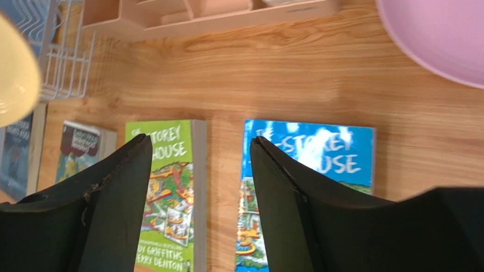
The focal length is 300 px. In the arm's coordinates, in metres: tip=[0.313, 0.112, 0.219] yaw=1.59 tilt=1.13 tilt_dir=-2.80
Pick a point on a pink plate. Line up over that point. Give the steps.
Pink plate: pixel (449, 9)
Going straight down, the gripper lands at: (301, 143)
Error right in the picture ≈ 0.127 m
Error up in the picture ≈ 0.111 m
Picture right, in the arm's axes = (cos(yaw), sin(yaw)) = (cos(1.59), sin(1.59)) = (-0.019, 1.000)
Picture up, in the arm's axes = (-sin(yaw), cos(yaw)) = (-1.000, -0.019)
Move = error right × picture right + error up × picture up = 0.127 × (-0.019, 1.000) + 0.111 × (-1.000, -0.019) = (-0.113, 0.125) m
Goal = tip + move = (0.313, 0.112) + (-0.113, 0.125) = (0.200, 0.237) m
Distance to move = √((-0.113)² + 0.125²) = 0.169 m
Lined up to begin with (within 0.02 m)? 0.169 ≥ 0.02, so no
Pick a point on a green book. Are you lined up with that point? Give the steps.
Green book: pixel (165, 203)
Going straight down, the gripper lands at: (301, 143)
Error right in the picture ≈ -0.180 m
Error up in the picture ≈ -0.074 m
Picture right, in the arm's axes = (cos(yaw), sin(yaw)) = (cos(1.59), sin(1.59)) = (-0.019, 1.000)
Picture up, in the arm's axes = (-sin(yaw), cos(yaw)) = (-1.000, -0.019)
Move = error right × picture right + error up × picture up = -0.180 × (-0.019, 1.000) + (-0.074) × (-1.000, -0.019) = (0.077, -0.179) m
Goal = tip + move = (0.313, 0.112) + (0.077, -0.179) = (0.390, -0.067) m
Distance to move = √(0.077² + (-0.179)²) = 0.195 m
Lined up (within 0.02 m)? 0.195 ≥ 0.02, so no
